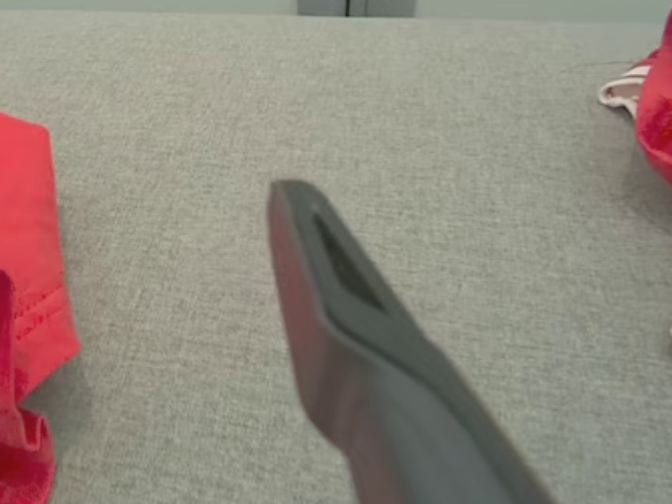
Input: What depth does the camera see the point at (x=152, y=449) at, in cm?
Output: roughly 22.2cm
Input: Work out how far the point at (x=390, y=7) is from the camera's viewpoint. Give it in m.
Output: roughly 0.769m
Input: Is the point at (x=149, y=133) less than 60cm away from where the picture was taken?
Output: yep
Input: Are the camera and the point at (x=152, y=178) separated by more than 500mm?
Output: nope
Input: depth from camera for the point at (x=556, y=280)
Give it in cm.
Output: roughly 28.0cm
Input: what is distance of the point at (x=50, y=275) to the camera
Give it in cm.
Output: roughly 22.6cm
